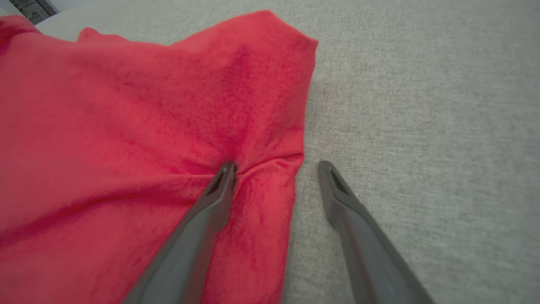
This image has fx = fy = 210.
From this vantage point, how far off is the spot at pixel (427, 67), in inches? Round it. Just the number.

5

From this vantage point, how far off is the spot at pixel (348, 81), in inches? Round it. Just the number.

5

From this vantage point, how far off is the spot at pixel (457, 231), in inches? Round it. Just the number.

3

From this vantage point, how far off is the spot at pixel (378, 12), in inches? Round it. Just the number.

6

